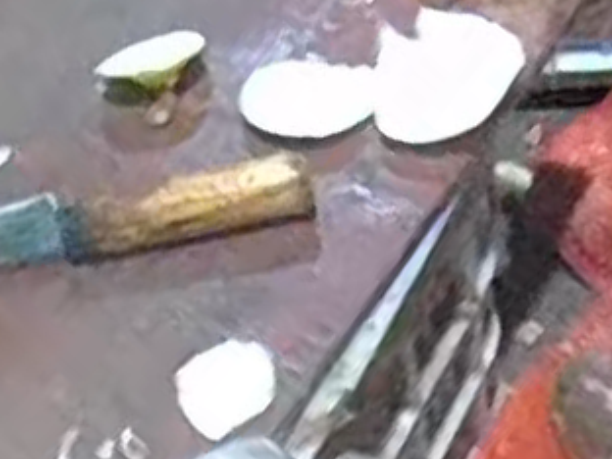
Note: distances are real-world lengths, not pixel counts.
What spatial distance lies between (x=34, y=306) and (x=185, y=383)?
0.265 feet

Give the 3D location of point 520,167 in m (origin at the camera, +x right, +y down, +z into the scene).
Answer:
(0.155, -0.044, 0.936)

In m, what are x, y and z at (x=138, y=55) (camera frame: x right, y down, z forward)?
(-0.077, -0.081, 0.617)

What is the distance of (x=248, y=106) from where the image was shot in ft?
1.969

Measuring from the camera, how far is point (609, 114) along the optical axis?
85.4 centimetres

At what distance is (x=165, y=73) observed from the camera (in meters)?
0.612

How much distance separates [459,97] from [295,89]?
79 millimetres

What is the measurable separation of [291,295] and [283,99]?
0.103 metres

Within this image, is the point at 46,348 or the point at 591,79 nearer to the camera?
the point at 46,348

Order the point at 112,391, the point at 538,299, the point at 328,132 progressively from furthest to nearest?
the point at 538,299
the point at 328,132
the point at 112,391

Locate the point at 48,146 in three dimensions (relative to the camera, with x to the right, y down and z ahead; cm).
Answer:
(-11.7, -3.8, 61.3)

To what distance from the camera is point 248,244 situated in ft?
1.837

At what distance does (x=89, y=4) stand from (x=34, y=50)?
0.037 metres

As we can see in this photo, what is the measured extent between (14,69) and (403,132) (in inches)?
7.84

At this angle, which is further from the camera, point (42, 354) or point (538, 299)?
point (538, 299)

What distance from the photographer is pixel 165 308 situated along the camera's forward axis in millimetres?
548

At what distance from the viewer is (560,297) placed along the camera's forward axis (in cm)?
85.8

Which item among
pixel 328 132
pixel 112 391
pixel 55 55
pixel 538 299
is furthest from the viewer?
pixel 538 299

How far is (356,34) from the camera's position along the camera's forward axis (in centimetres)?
62.3

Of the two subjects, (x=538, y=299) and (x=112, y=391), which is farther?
(x=538, y=299)

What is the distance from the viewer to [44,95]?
63.3 cm

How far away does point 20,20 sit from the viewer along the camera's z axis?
666mm
